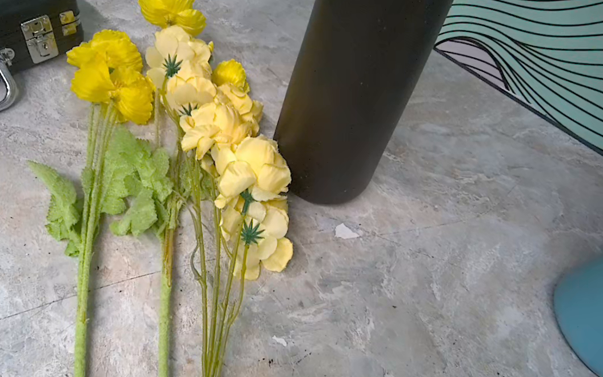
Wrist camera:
1. Which is farther out, the black vase near [375, 63] or the spot at pixel [215, 243]?
spot at pixel [215, 243]
2. Which is farther out, the spot at pixel [394, 333] or the spot at pixel [70, 255]?
spot at pixel [394, 333]
3. Which is farther out, the spot at pixel [314, 84] or the spot at pixel [440, 178]?
spot at pixel [440, 178]
4. Estimate the distance between the camera and the spot at pixel [134, 259]. I need it in centimeters. Number only.
28.7
5. How far away does the spot at pixel [602, 329] sit from the point where this was shot in centimeters? Number only.
31.8
6. I need the actual distance from the spot at pixel [215, 243] to the spot at pixel [394, 333], not the on-screen one. I need it in centimeters. Number only.
15.7
